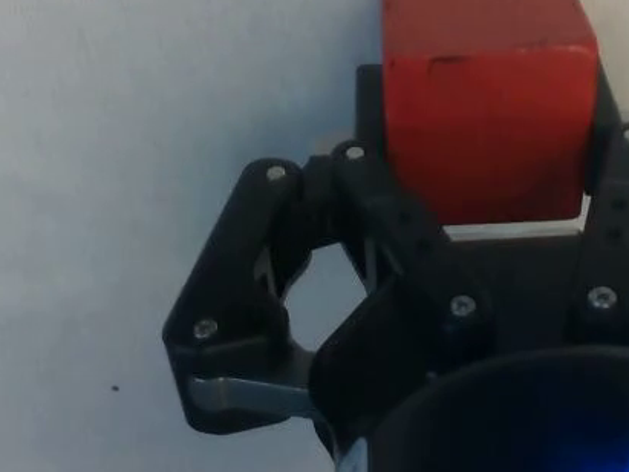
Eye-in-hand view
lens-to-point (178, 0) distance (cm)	25.9
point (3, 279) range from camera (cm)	32.6
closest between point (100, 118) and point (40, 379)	point (100, 118)
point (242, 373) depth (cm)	15.8
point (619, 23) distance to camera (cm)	25.1
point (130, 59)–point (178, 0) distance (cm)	2.4
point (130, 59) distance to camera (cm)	27.1
